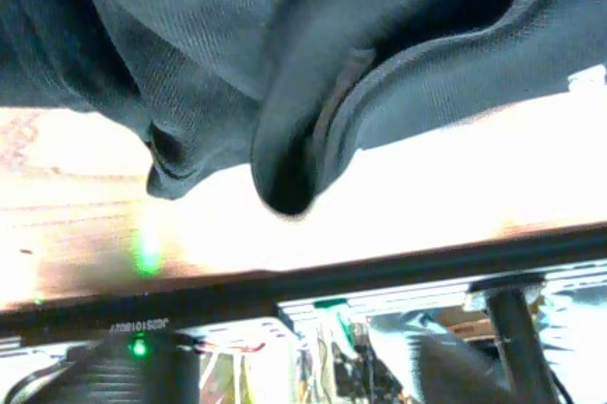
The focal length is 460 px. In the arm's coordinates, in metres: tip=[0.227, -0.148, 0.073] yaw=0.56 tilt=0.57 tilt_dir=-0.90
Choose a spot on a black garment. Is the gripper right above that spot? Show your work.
Black garment: at (276, 53)
Spot straight below the gripper: (251, 118)
Error right in the picture ~ 0.005 m
Error up in the picture ~ 0.025 m
Picture right, in the arm's axes = (cos(yaw), sin(yaw)) = (cos(0.56), sin(0.56)) = (0.847, 0.531)
Picture up, in the arm's axes = (-sin(yaw), cos(yaw)) = (-0.531, 0.847)
Move = error right * picture right + error up * picture up = 0.005 * (0.847, 0.531) + 0.025 * (-0.531, 0.847) = (-0.009, 0.024) m
Goal = tip + move = (0.227, -0.148) + (-0.009, 0.024) = (0.218, -0.124) m
Distance to move = sqrt((-0.009)**2 + 0.024**2) = 0.026 m
Lined up (within 0.02 m)? 0.026 >= 0.02, so no
